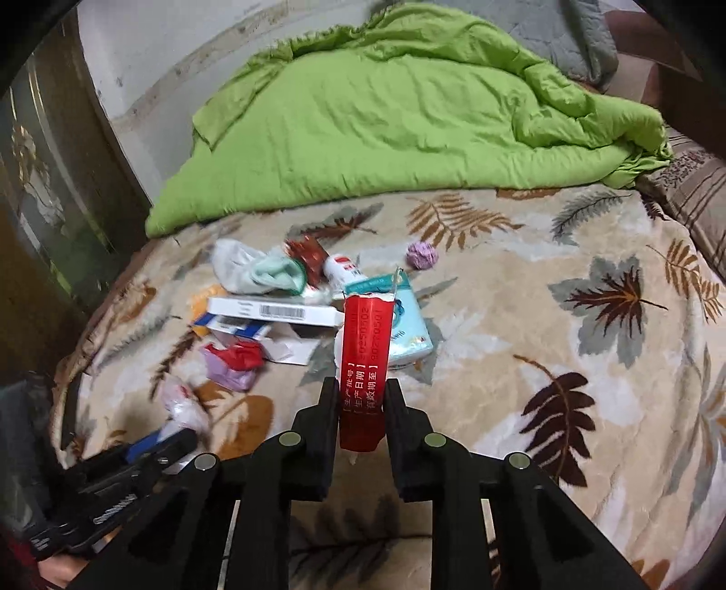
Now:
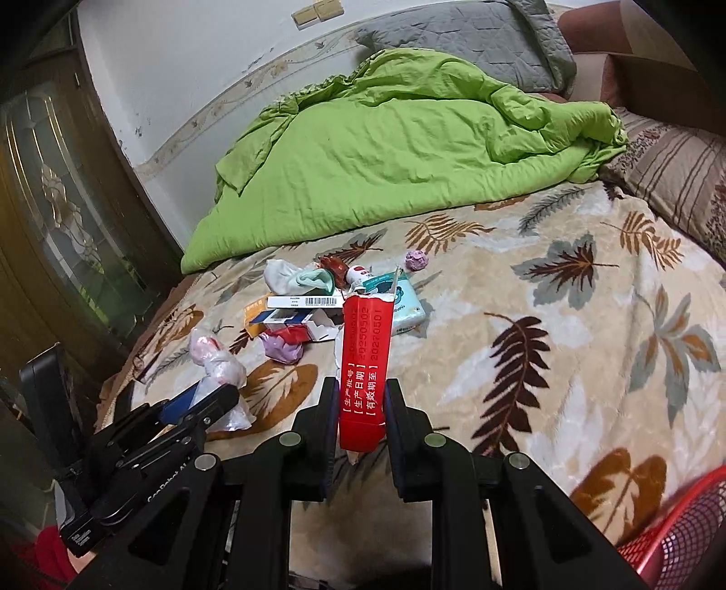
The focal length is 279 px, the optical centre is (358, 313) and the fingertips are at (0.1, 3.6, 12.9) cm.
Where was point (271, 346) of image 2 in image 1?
[212, 370]
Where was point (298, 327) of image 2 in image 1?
[248, 348]
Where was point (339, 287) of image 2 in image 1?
[313, 285]
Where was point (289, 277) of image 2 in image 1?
[244, 267]
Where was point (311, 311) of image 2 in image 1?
[268, 323]
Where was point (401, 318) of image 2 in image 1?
[398, 351]
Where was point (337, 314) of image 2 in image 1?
[303, 328]
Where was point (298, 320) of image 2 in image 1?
[250, 333]
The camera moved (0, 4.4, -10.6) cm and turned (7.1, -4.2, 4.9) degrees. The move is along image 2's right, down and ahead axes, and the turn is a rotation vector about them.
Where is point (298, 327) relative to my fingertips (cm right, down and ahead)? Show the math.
In image 1: (248, 348)
Lens distortion: small
With the camera's turn undone = (248, 348) rotated by (-7.1, 4.2, -4.9) degrees = (273, 391)
Shift in y = 391 − 327 = 64 px
Pixels from centre = 391 − 313 = 78 px
Depth = (focal length × move down − pixels from centre × move ahead) / shift = (279 × 4.4 − 78 × (-10.6)) / 64 = (1227.6 − (-826.8)) / 64 = 2054.4 / 64 = 32.1 cm
Right of the camera ≈ -7.1 cm
Down from the camera ≈ 1.7 cm
Offset = (right, down, depth) − fingertips = (-7.1, 1.7, 32.1) − (0.1, 3.6, 12.9) = (-7.2, -1.9, 19.2) cm
Between the fingers? no
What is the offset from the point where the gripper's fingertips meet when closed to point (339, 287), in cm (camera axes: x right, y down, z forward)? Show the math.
In image 1: (313, 285)
Lens distortion: small
With the camera's turn undone = (313, 285) rotated by (-7.1, 4.2, -4.9) degrees = (333, 323)
Shift in y = 323 − 287 = 36 px
Pixels from centre = 323 − 313 = 10 px
Depth = (focal length × move down − pixels from centre × move ahead) / shift = (279 × 4.4 − 10 × (-10.6)) / 36 = (1227.6 − (-106)) / 36 = 1333.6 / 36 = 37.0 cm
Right of the camera = (x − centre x) × depth / focal length = (339 − 358) × 37.0 / 279 = -2.5 cm
Down from the camera = (y − centre y) × depth / focal length = (287 − 313) × 37.0 / 279 = -3.4 cm
Offset = (right, down, depth) − fingertips = (-2.5, -3.4, 37.0) − (0.1, 3.6, 12.9) = (-2.6, -7.0, 24.1) cm
Between the fingers? no
